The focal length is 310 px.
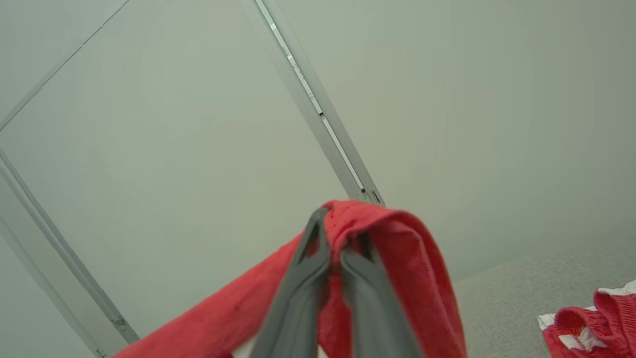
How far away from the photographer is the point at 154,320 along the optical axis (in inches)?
42.65

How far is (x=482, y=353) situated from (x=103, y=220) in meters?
1.144

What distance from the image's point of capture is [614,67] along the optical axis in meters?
0.641

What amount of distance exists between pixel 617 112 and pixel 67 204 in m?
1.591

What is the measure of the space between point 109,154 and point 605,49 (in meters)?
1.324

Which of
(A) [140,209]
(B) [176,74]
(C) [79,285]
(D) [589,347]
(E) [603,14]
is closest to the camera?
(D) [589,347]

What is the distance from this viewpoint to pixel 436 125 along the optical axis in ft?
2.475

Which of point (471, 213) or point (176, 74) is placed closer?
point (471, 213)

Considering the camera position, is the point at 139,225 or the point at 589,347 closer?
the point at 589,347

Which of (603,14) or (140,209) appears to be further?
(140,209)

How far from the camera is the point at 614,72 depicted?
64.4 centimetres

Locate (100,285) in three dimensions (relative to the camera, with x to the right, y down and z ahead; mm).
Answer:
(-788, 386, 1108)

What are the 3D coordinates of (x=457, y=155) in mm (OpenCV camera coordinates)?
(340, -57, 758)

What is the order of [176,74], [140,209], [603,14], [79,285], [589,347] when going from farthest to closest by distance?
[79,285] > [140,209] > [176,74] > [603,14] > [589,347]

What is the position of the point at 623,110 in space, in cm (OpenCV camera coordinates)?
(67.1, -15.3, 65.4)

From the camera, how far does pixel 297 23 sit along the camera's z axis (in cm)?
77.4

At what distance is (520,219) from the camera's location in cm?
75.5

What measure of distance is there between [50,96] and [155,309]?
77.5 centimetres

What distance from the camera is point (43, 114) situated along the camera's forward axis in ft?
3.284

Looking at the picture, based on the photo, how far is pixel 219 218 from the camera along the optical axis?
3.075 ft

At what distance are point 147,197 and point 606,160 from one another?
1.232 metres

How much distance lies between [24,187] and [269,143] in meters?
0.949

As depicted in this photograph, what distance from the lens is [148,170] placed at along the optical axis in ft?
3.139
